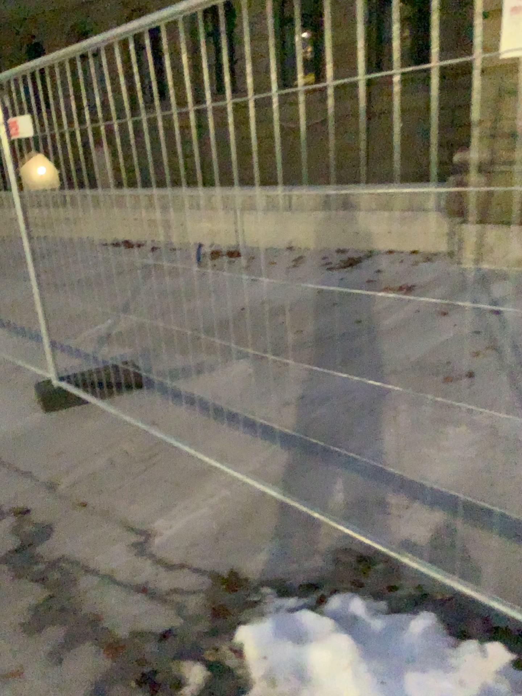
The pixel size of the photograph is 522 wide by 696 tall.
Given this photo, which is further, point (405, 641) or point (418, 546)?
point (418, 546)

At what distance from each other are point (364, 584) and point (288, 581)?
27 centimetres

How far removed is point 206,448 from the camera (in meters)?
3.03

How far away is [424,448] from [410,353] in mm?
1373

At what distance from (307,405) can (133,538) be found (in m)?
1.42

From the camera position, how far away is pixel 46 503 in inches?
105

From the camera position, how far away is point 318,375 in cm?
389

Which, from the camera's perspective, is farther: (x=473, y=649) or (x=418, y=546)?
(x=418, y=546)

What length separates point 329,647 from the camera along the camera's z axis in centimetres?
163

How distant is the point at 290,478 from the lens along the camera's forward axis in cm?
267

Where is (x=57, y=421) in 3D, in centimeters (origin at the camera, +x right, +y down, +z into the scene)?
(-125, 50, 352)

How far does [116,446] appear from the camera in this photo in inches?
124

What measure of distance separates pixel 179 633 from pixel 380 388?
214 centimetres

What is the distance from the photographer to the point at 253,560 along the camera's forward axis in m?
2.16

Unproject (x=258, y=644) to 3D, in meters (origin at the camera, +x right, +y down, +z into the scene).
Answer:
(0.00, 0.90, 1.70)

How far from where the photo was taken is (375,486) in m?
2.59

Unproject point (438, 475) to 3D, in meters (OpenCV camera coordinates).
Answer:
(0.82, 0.63, 2.64)

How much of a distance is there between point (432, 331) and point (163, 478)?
267cm

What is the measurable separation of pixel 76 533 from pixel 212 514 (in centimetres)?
58

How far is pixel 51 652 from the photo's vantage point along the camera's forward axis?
1.84 m
